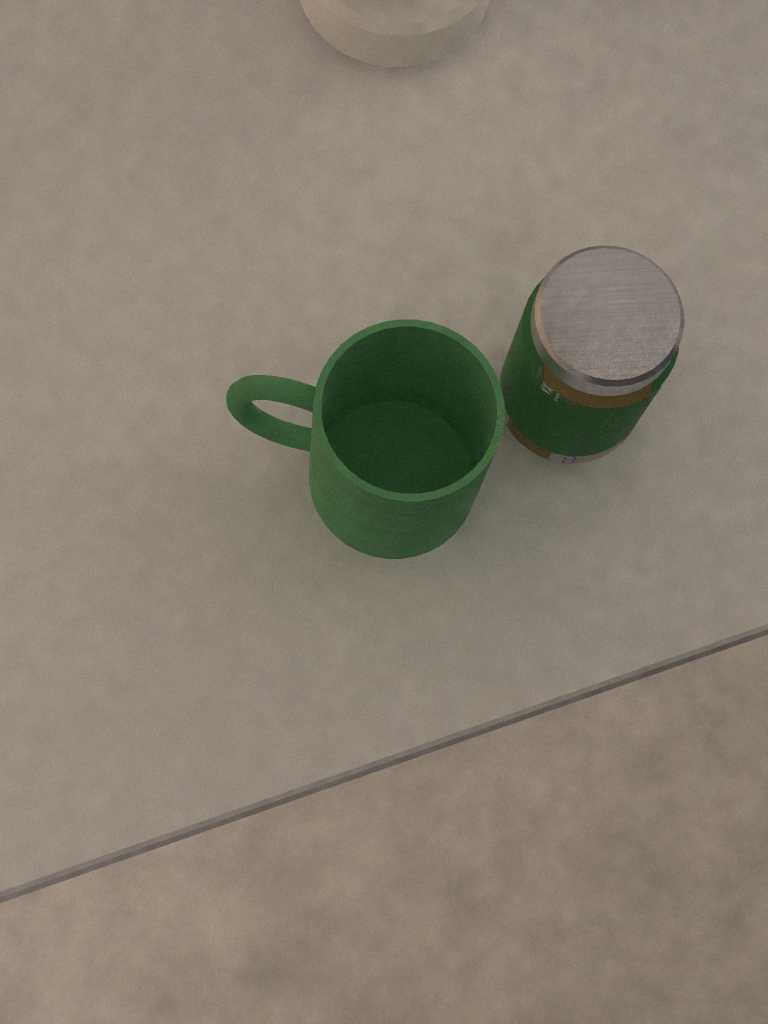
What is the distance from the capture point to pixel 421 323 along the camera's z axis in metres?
0.638

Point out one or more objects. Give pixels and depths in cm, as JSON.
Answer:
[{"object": "jar", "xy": [590, 353], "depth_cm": 63.0}]

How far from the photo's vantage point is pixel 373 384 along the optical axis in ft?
2.285

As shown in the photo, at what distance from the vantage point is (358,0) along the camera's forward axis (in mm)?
738

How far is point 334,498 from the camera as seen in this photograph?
0.659 metres

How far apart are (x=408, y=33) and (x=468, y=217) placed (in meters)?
0.086

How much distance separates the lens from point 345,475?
0.620 meters

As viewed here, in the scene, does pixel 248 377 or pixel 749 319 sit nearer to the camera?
pixel 248 377

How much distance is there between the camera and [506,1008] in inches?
61.28

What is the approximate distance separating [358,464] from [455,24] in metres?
0.206

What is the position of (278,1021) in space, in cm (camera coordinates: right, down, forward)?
(-9.8, 47.5, 154.1)

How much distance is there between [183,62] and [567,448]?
0.843 ft

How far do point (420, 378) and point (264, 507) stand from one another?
8.8cm

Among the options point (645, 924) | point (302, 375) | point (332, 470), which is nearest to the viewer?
point (332, 470)

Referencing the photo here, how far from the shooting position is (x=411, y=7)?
0.738 m

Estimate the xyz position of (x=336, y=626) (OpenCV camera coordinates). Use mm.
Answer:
(-20, 48, 698)

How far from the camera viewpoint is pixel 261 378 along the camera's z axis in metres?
0.643

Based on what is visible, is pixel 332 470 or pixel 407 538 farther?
pixel 407 538
